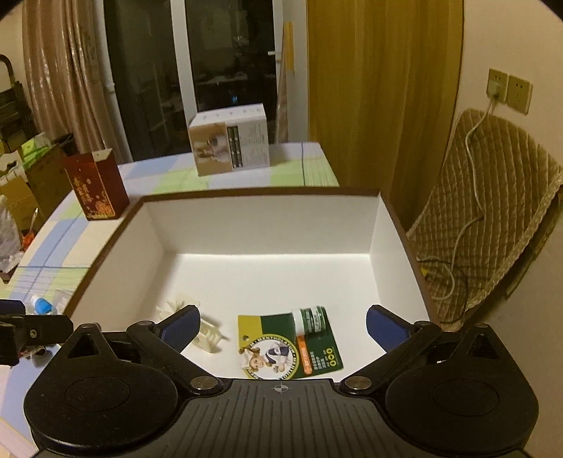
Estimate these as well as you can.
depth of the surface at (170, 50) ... 1.26 m
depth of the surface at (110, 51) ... 1.17 m
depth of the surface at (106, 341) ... 0.07 m
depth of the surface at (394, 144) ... 0.75 m
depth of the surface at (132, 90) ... 1.43 m
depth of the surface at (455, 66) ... 0.55 m
